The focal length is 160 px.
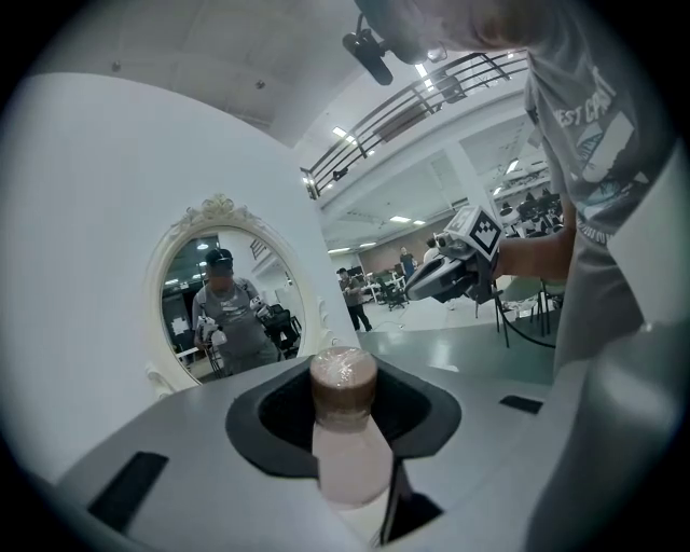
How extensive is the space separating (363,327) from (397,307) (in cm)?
137.9

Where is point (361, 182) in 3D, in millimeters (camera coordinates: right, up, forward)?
(305, 1502, 2405)

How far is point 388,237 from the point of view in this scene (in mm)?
4686

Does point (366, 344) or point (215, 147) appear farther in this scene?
point (366, 344)

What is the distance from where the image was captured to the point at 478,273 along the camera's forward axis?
23.1 cm

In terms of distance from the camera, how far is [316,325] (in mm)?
584

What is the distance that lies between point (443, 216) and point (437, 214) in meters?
0.195

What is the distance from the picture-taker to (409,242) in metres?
4.531

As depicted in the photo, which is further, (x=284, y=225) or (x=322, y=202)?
(x=322, y=202)

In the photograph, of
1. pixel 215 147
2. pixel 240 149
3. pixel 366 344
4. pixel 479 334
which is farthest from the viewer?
pixel 366 344

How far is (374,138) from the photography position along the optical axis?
226.8 cm

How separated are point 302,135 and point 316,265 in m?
4.241

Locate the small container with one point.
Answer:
(346,432)

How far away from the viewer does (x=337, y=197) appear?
9.028ft

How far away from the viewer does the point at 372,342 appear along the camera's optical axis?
109.79 inches

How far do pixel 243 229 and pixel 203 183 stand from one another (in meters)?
0.210

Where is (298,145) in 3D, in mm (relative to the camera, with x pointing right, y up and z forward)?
(-1161, 3421, 3503)

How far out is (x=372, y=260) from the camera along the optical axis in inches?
198.79
